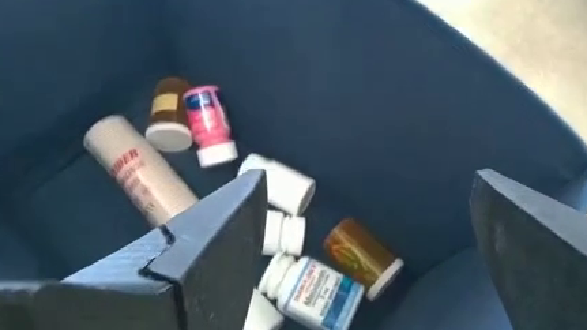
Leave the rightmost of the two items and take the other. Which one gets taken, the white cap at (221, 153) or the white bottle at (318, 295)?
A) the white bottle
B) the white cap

B) the white cap

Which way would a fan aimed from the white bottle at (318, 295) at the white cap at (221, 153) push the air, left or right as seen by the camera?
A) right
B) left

B) left

